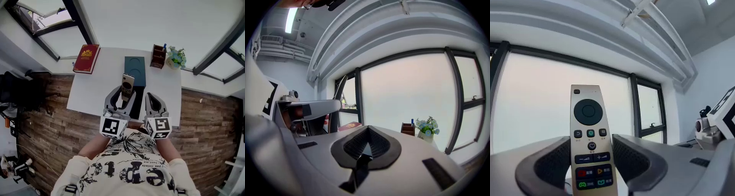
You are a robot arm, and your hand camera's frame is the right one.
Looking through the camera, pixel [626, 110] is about 1.33 m away.
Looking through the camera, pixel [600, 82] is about 1.14 m away.
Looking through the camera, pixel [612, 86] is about 1.25 m away.
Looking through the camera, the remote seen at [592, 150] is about 0.09 m away.
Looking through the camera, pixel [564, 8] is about 0.54 m away.
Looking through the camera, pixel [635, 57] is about 1.14 m away.
